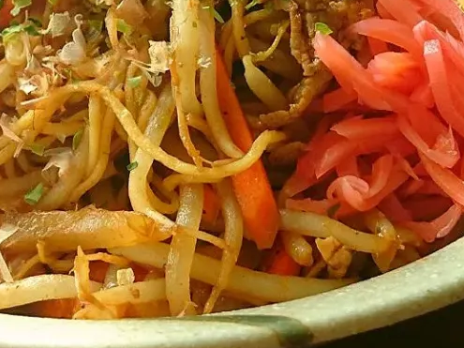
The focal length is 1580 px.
[request] Estimate the distance between the camera and the carrot strip @ <251, 177>. (Unit: centimeters) Round it.
[reply] Its depth is about 39 cm.
[request] What's the camera's distance to pixel <405, 164> (centimeters)? Round it.
[reply] Depth: 39 cm.
[request] Checking: how far is pixel <351, 189> from pixel <403, 98> (centimeters)? Round it.
[reply] It comes to 3 cm.
